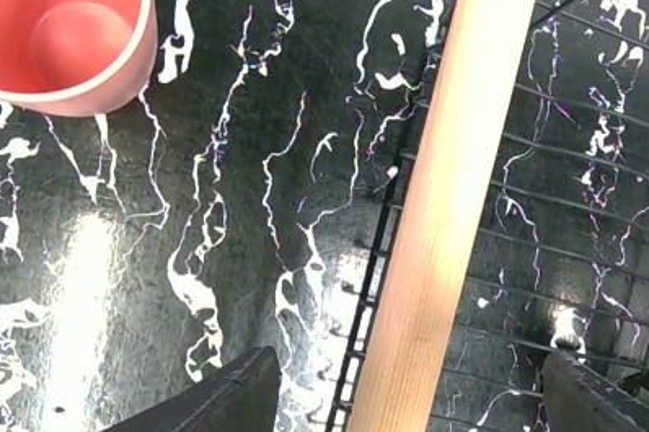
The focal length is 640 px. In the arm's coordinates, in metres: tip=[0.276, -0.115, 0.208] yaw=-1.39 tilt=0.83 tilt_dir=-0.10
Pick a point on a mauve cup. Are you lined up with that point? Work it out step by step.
Mauve cup: at (25, 0)
Spot straight below the gripper: (411, 363)
Error right in the picture ≈ -0.125 m
Error up in the picture ≈ 0.129 m
Picture right, in the arm's axes = (cos(yaw), sin(yaw)) = (cos(-1.39), sin(-1.39)) = (0.180, -0.984)
Picture up, in the arm's axes = (-sin(yaw), cos(yaw)) = (0.984, 0.180)
Move = error right × picture right + error up × picture up = -0.125 × (0.180, -0.984) + 0.129 × (0.984, 0.180) = (0.104, 0.146) m
Target = tip + move = (0.276, -0.115) + (0.104, 0.146) = (0.380, 0.031) m
Length of the move = √(0.104² + 0.146²) = 0.179 m
Lined up (within 0.02 m)? 0.179 ≥ 0.02, so no
